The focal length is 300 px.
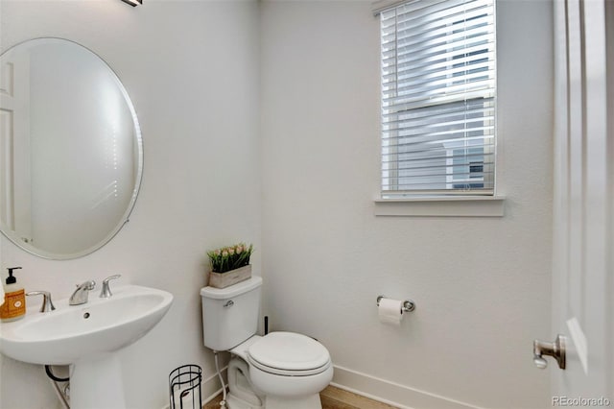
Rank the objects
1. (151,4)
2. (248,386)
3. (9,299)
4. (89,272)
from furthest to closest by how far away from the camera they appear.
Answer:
(248,386) → (151,4) → (89,272) → (9,299)

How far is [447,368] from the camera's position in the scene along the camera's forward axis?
1640 millimetres

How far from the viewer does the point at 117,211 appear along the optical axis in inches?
54.4

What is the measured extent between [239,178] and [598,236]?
1899 mm

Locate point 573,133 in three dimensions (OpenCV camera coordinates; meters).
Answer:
(0.50, -0.13, 0.57)

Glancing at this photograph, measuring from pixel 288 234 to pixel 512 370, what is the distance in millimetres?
1456

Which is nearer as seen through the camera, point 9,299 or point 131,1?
point 9,299

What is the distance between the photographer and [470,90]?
158 centimetres

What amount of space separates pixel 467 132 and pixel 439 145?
0.48 feet

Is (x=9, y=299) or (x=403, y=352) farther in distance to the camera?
(x=403, y=352)

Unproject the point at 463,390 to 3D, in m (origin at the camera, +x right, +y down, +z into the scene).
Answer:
(0.83, 0.98, 1.60)

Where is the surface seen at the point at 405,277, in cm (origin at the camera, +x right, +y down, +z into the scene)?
(57, 42, 175)

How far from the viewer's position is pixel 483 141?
156 cm

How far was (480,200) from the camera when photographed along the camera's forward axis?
1.52 m

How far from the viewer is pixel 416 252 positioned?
1708mm

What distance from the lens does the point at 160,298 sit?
1295mm

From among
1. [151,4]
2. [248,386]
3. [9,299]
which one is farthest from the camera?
[248,386]

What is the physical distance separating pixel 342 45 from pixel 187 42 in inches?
36.7

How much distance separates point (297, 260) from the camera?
2.13 m

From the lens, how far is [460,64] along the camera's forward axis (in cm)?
160

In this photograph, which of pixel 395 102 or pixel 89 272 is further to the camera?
pixel 395 102

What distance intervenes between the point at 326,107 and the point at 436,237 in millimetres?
1055

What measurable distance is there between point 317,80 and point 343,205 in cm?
86
